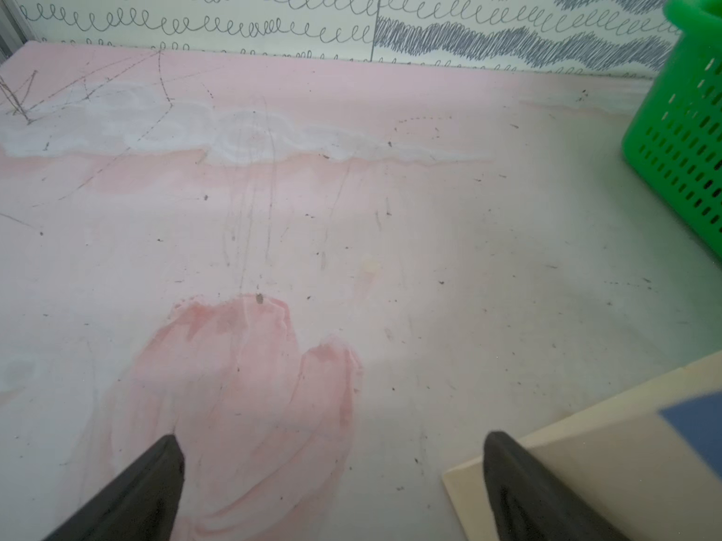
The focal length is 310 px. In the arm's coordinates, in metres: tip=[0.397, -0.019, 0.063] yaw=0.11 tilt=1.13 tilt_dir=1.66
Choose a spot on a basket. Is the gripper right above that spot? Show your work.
Basket: pixel (705, 143)
Going straight down, the gripper lands at: (329, 475)
Gap right in the picture ≈ 0.239 m
Gap up in the picture ≈ 0.166 m
Picture right, in the arm's axes = (cos(yaw), sin(yaw)) = (cos(0.11), sin(0.11)) = (0.994, 0.110)
Picture up, in the arm's axes = (-sin(yaw), cos(yaw)) = (-0.110, 0.994)
Move = gap right × picture right + gap up × picture up = 0.239 × (0.994, 0.110) + 0.166 × (-0.110, 0.994) = (0.219, 0.191) m
New position = tip + move = (0.397, -0.019) + (0.219, 0.191) = (0.616, 0.172) m
Distance to move = √(0.219² + 0.191²) = 0.291 m
Lined up (within 0.02 m)? 0.291 ≥ 0.02, so no
